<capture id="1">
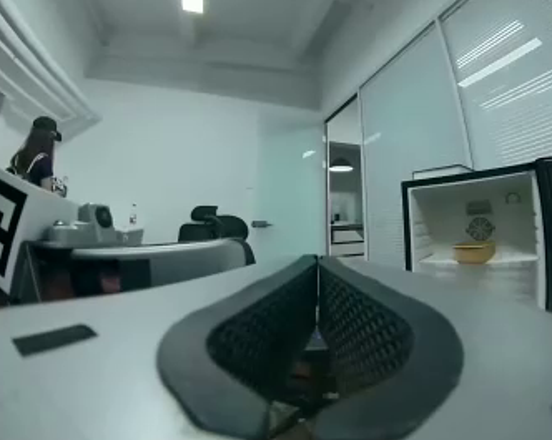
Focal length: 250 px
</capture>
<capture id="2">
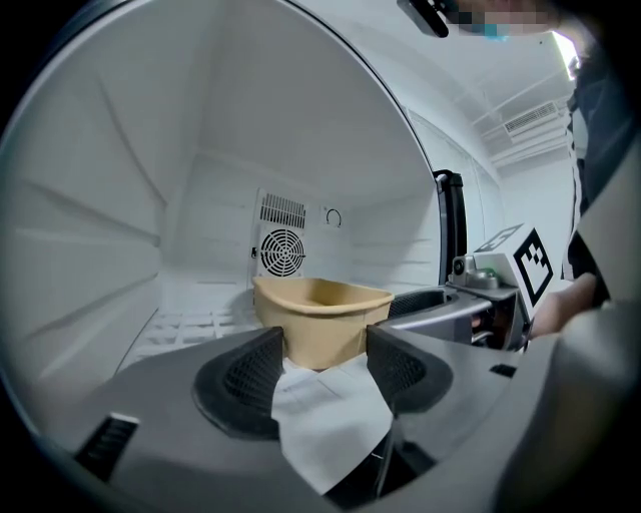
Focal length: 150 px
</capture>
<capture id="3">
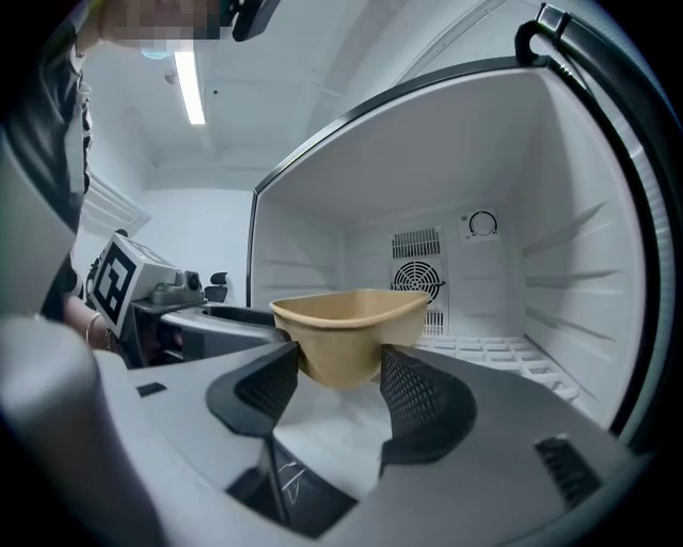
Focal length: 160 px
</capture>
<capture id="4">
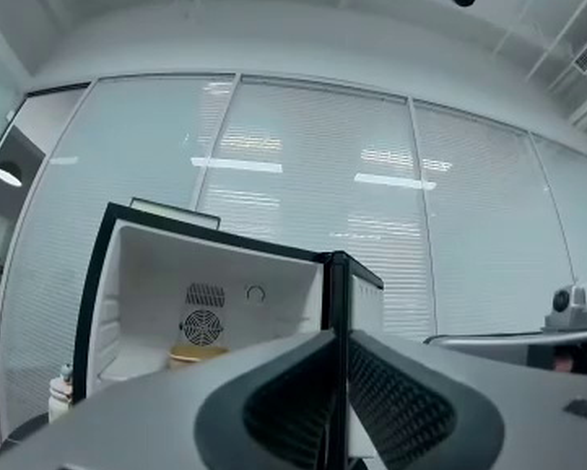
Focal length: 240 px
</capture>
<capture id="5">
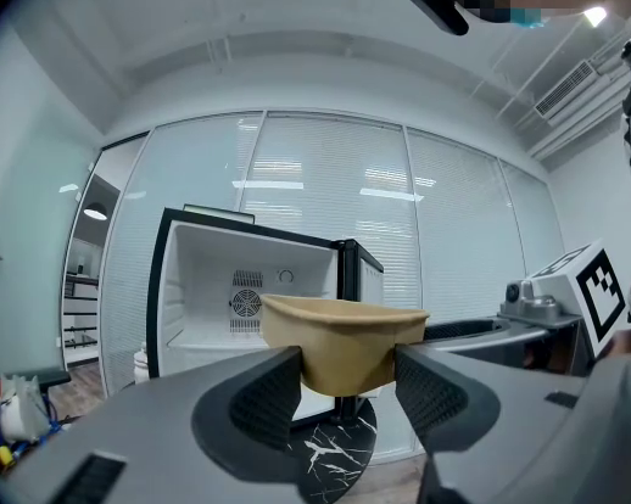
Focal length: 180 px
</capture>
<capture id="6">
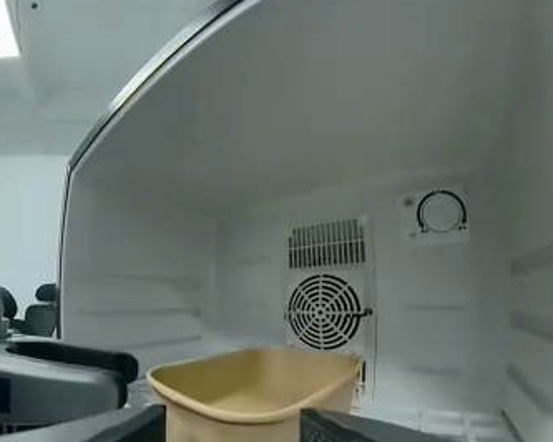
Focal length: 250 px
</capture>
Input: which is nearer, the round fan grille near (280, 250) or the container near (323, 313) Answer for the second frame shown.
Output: The container.
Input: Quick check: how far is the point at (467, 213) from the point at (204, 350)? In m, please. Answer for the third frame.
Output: 0.37 m.
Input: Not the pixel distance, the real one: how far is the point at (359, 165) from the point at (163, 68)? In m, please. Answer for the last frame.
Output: 0.18 m.
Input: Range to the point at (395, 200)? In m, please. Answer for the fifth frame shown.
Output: 1.06 m.
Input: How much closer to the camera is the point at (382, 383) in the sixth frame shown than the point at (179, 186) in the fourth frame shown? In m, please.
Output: 0.90 m.
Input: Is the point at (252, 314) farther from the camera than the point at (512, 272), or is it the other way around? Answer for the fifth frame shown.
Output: The point at (512, 272).
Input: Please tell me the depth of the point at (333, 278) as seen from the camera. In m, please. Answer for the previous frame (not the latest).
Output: 0.47 m.
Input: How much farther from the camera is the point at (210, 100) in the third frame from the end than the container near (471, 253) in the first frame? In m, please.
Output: 0.67 m.
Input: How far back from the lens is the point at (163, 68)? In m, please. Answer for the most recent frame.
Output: 0.14 m.
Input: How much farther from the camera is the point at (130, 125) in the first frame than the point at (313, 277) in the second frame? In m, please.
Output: 2.23 m.
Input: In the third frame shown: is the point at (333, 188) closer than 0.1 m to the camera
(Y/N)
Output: N.
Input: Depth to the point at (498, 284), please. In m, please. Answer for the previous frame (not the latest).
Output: 0.92 m.
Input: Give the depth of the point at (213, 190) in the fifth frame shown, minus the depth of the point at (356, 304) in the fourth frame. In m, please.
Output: 0.58 m.
